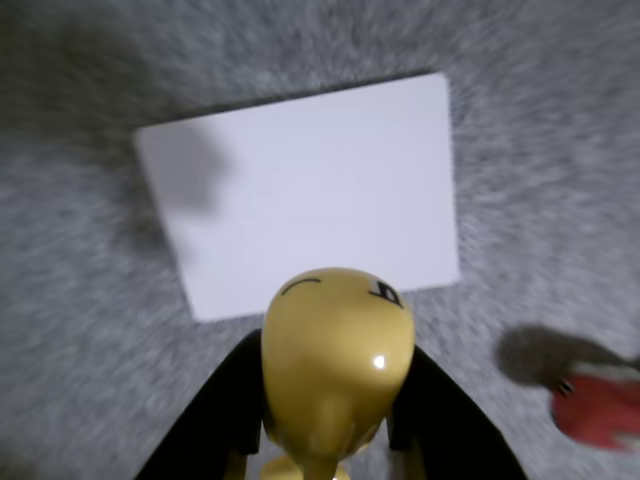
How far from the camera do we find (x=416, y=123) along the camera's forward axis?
0.169 meters

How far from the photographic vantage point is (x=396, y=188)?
18.3cm

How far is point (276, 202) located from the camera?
188mm

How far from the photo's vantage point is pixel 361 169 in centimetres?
17.9

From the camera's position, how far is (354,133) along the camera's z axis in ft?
0.562

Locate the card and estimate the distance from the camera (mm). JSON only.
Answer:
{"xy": [299, 190], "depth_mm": 184}

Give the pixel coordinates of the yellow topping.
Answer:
[338,346]

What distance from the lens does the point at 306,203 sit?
18.7 cm

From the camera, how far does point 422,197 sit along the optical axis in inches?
7.26

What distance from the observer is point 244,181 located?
0.183 m
